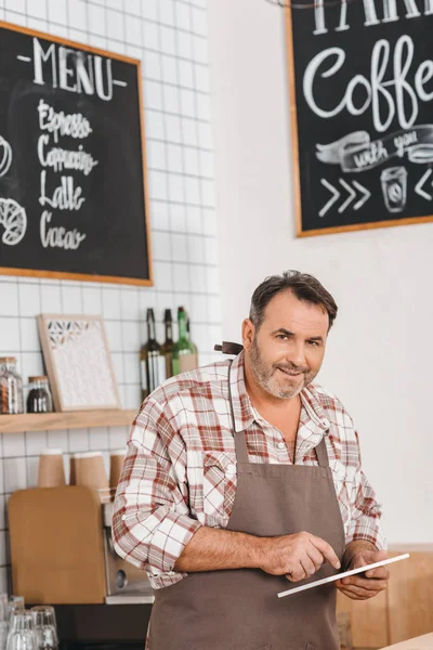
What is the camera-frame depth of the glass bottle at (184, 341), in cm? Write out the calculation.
Opposite edges: (181, 306), (181, 372)
Real size across the line of sight ≈ 28.1 cm
Size in pixels = 372 - 306 = 66 px
Focal length ≈ 1070 px
Depth = focal length * real size / size in pixels = 1070 * 28.1 / 66 = 455.6 cm
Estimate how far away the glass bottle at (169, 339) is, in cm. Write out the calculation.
Opposite edges: (169, 309), (166, 377)
Real size across the line of sight ≈ 29.1 cm
Size in pixels = sqrt((169 - 166)^2 + (377 - 309)^2) = 68 px
Depth = focal length * real size / size in pixels = 1070 * 29.1 / 68 = 457.9 cm
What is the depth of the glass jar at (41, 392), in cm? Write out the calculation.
Opposite edges: (39, 375), (39, 413)
Real size across the line of sight ≈ 13.5 cm
Size in pixels = 413 - 375 = 38 px
Depth = focal length * real size / size in pixels = 1070 * 13.5 / 38 = 380.1 cm
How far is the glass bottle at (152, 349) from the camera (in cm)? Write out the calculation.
Opposite edges: (150, 308), (153, 390)
Real size across the line of sight ≈ 34.5 cm
Size in pixels = sqrt((153 - 150)^2 + (390 - 308)^2) = 82 px
Depth = focal length * real size / size in pixels = 1070 * 34.5 / 82 = 450.2 cm
